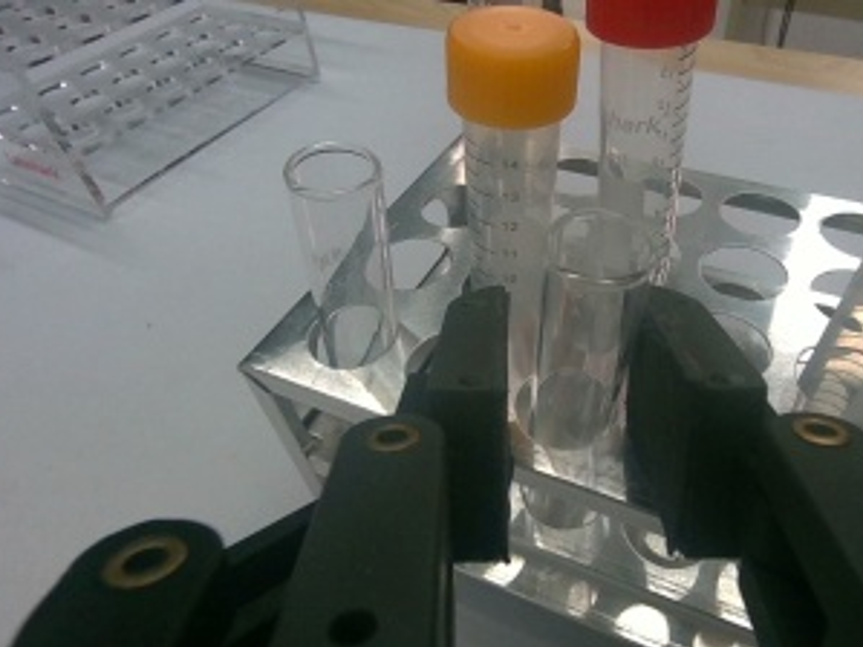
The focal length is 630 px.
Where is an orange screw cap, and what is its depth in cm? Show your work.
Location: (509, 44)
Edge pixels: (448, 67), (578, 67)
Size in pixels = 578 − 448 = 130 px
Real size ≈ 2.0 cm
Depth = focal length × real size ÷ size in pixels = 630 × 2.0 ÷ 130 = 9.7 cm
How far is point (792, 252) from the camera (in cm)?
14.0
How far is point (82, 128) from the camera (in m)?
0.261
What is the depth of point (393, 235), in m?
0.152
